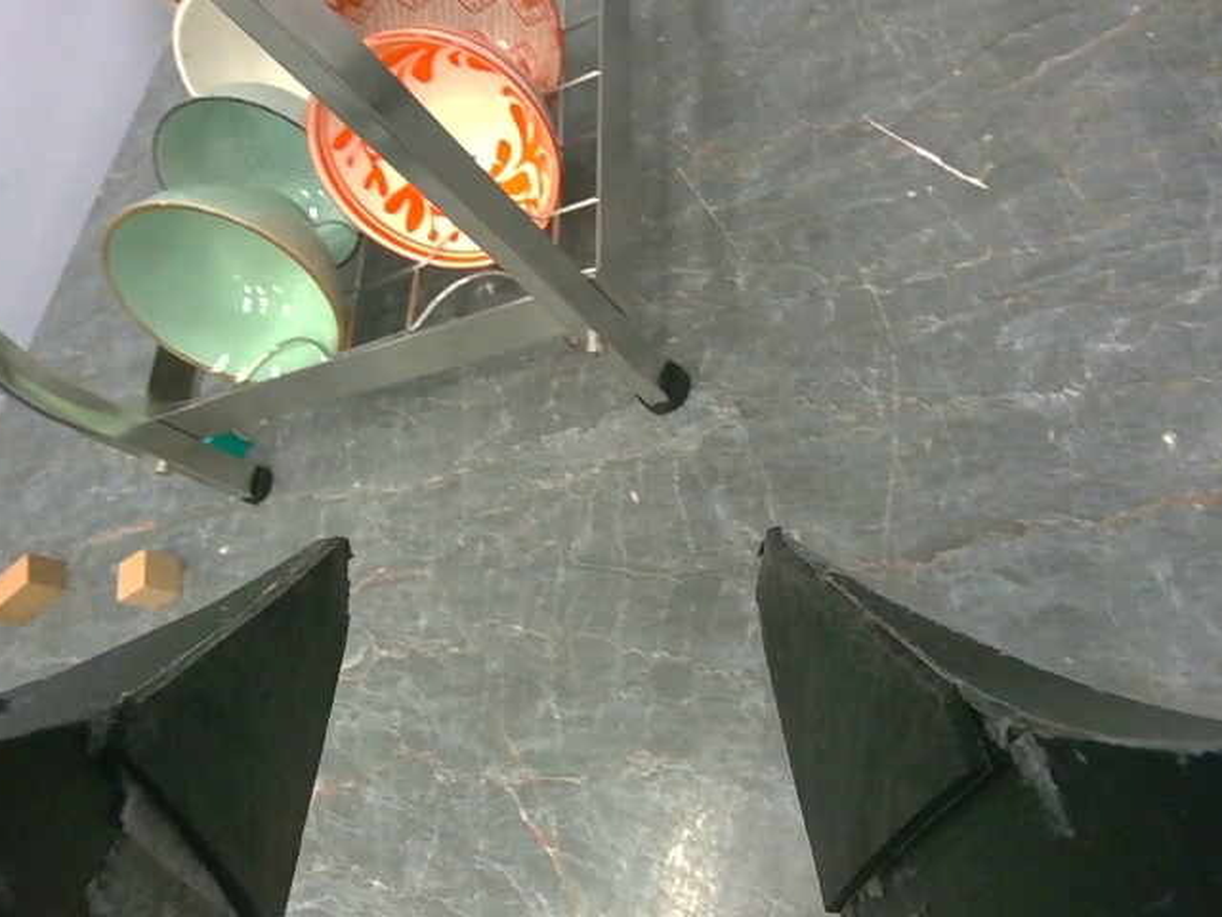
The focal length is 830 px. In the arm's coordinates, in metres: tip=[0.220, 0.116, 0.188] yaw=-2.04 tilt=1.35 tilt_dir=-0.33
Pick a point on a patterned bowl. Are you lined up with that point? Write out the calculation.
Patterned bowl: pixel (466, 85)
Spot straight below the gripper: (815, 690)
Gap right in the picture ~ -0.102 m
Gap up in the picture ~ 0.266 m
Picture right, in the arm's axes = (cos(yaw), sin(yaw)) = (cos(-2.04), sin(-2.04)) = (-0.452, -0.892)
Picture up, in the arm's axes = (-sin(yaw), cos(yaw)) = (0.892, -0.452)
Move = gap right * picture right + gap up * picture up = -0.102 * (-0.452, -0.892) + 0.266 * (0.892, -0.452) = (0.283, -0.029) m
Target = tip + move = (0.220, 0.116) + (0.283, -0.029) = (0.503, 0.087) m
Distance to move = sqrt(0.283**2 + (-0.029)**2) = 0.284 m
Lined up (within 0.02 m)? 0.284 >= 0.02, so no
